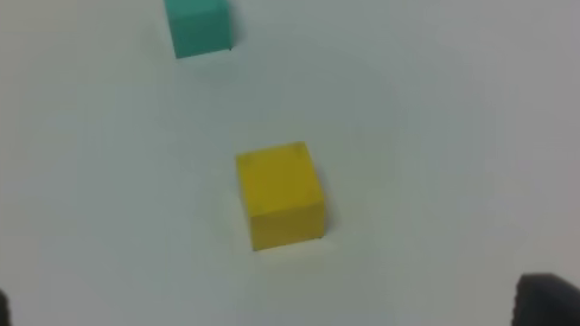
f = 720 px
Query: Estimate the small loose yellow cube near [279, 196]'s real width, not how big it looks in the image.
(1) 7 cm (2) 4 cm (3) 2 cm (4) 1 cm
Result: (2)
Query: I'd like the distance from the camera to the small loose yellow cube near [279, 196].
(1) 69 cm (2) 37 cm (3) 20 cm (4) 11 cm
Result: (2)
